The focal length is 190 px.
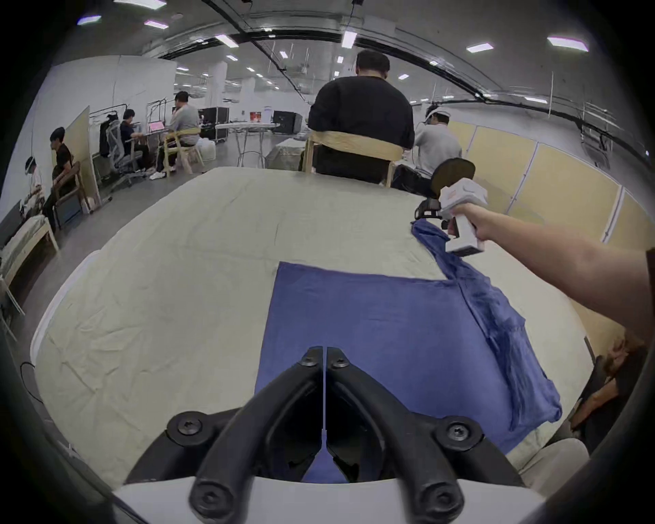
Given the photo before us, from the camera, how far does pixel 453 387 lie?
0.208m

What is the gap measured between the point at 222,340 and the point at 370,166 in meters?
1.019

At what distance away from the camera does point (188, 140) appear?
190.4 cm

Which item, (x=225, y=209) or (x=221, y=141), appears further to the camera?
(x=221, y=141)

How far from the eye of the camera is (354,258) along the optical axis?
0.404 m

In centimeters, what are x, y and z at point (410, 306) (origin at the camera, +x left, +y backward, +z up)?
(-14.9, -32.3, -7.8)

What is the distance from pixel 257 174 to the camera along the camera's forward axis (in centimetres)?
78.4

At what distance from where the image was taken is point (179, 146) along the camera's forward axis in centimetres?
185.6

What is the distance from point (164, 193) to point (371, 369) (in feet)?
8.456

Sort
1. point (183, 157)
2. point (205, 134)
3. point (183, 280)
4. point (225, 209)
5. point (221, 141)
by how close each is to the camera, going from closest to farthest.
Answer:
point (183, 280) → point (225, 209) → point (183, 157) → point (205, 134) → point (221, 141)

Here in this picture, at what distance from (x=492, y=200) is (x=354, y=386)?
2347 mm

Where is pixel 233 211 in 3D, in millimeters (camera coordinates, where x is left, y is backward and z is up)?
(259, -481, 142)

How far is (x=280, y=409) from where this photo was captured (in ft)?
0.183

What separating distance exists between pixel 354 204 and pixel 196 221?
1.631 ft

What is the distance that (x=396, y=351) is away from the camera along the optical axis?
0.252 metres

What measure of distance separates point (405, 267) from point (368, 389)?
1.258ft

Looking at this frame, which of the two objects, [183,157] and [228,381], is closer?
[228,381]

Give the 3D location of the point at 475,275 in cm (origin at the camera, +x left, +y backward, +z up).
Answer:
(-38.7, -41.4, -3.3)

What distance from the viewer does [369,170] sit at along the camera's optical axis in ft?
3.141

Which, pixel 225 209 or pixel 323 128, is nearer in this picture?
pixel 225 209

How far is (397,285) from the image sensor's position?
36.1cm

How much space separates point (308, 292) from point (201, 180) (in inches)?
28.64

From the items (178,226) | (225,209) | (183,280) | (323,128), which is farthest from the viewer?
(323,128)
